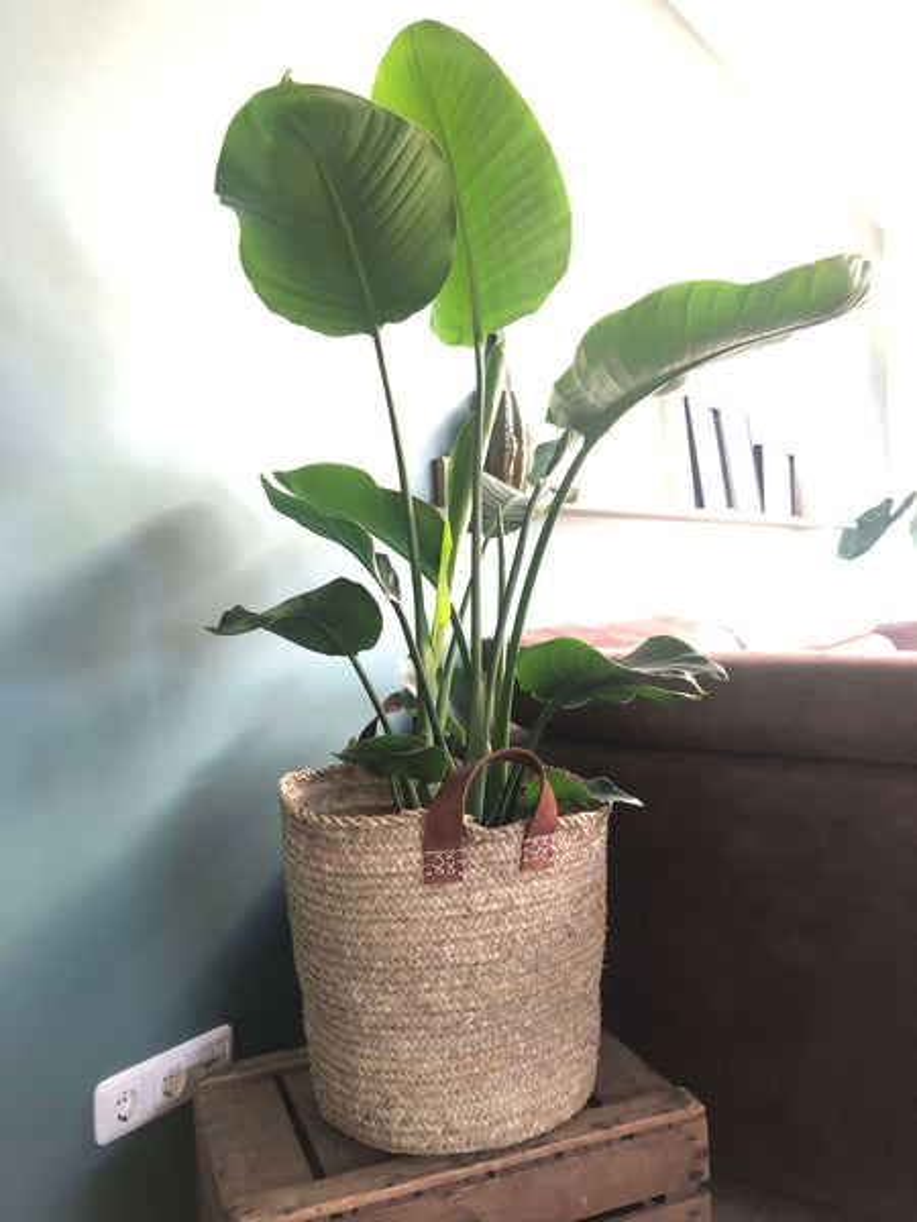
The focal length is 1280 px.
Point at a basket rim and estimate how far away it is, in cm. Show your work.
Position in the image: (400, 817)
Opposite edges: (278, 789), (604, 817)
Span in the image = √((604 − 278)² + (817 − 789)²) = 327 px
Actual span ≈ 31.2 cm
Depth = focal length × actual span ÷ span in the image = 1280 × 31.2 ÷ 327 = 122.1 cm
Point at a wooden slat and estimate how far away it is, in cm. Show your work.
Position in the image: (522, 1172)
Opposite edges: (245, 1216), (706, 1139)
Span in the image = √((706 − 245)² + (1216 − 1139)²) = 467 px
Actual span ≈ 44.0 cm
Depth = focal length × actual span ÷ span in the image = 1280 × 44.0 ÷ 467 = 120.6 cm
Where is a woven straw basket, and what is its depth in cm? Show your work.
Position in the image: (443, 960)
Opposite edges: (382, 781), (504, 1143)
Span in the image = √((504 − 382)² + (1143 − 781)²) = 382 px
Actual span ≈ 35.7 cm
Depth = focal length × actual span ÷ span in the image = 1280 × 35.7 ÷ 382 = 119.6 cm
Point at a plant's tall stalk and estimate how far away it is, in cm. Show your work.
Position in the image: (410, 524)
Opposite edges: (378, 328), (430, 732)
Span in the image = √((430 − 378)² + (732 − 328)²) = 407 px
Actual span ≈ 41.2 cm
Depth = focal length × actual span ÷ span in the image = 1280 × 41.2 ÷ 407 = 129.6 cm
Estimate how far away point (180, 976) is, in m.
1.45
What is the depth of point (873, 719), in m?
1.27
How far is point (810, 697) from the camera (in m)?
1.31
